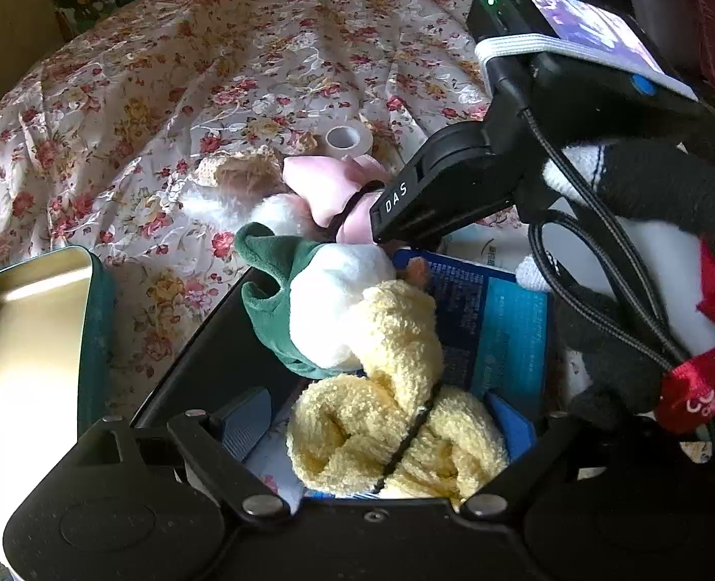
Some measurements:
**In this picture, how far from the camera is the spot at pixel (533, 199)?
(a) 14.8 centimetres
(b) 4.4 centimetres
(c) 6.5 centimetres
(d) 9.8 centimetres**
a

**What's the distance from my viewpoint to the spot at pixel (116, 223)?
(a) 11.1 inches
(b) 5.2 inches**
a

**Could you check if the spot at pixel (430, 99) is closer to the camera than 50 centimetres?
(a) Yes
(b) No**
a

